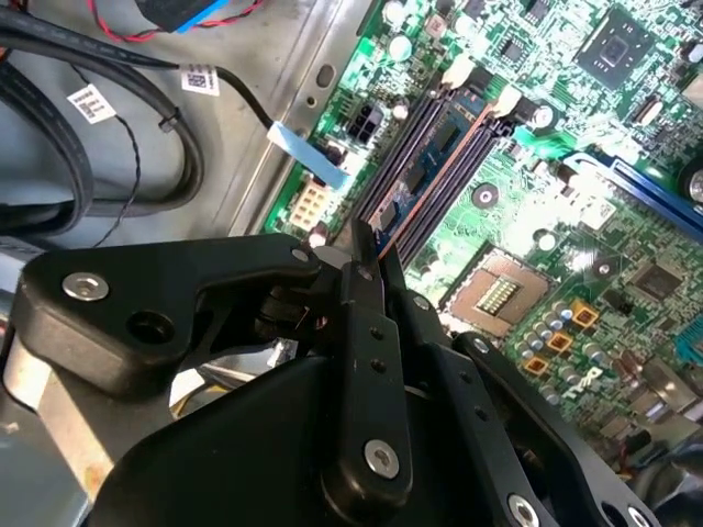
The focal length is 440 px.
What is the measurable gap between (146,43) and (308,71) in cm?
6.3

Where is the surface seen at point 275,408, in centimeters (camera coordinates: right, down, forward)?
(-1.3, 2.4, 7.2)

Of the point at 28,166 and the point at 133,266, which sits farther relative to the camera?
the point at 28,166

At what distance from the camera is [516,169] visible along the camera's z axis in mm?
188

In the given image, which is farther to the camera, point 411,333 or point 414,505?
point 411,333

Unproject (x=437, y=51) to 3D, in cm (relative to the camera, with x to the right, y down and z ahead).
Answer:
(3.3, -8.1, 16.5)

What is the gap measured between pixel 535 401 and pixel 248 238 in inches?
3.12

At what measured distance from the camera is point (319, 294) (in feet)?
0.37

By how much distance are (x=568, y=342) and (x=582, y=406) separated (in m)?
0.06

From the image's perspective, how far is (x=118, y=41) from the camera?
165 millimetres

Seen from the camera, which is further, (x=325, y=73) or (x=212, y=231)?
(x=212, y=231)

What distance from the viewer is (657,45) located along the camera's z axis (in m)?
0.17

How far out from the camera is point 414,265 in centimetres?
20.9

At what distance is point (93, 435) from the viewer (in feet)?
0.20

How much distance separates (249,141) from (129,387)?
14.8 centimetres

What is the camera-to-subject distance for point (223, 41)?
0.17 meters

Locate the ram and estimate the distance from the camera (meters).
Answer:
(437,148), 0.171 meters

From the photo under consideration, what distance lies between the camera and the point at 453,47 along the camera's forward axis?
0.541 ft
